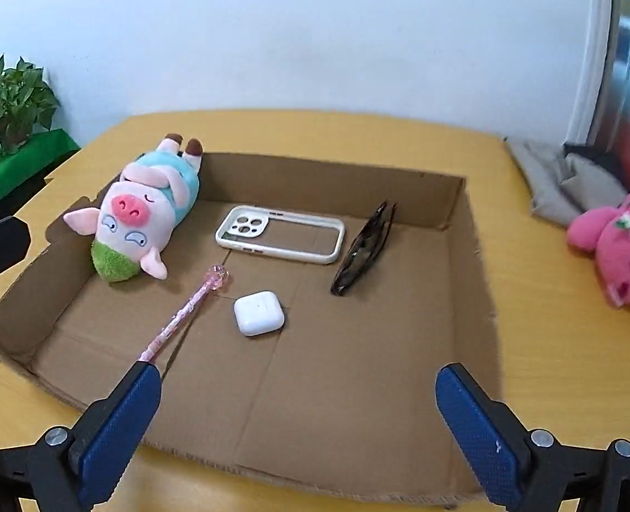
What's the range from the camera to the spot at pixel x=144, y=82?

Approximately 0.836 m.

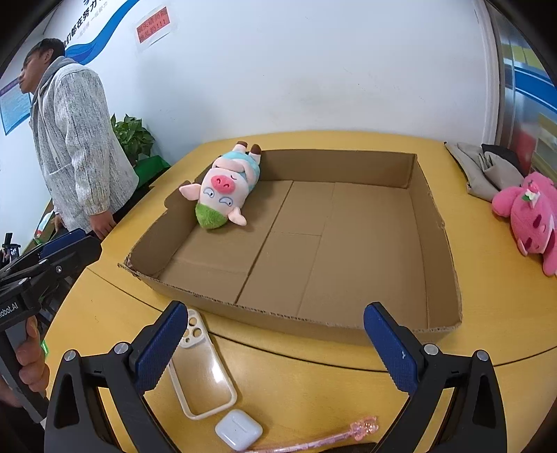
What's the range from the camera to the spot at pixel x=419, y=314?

Approximately 0.209 m.

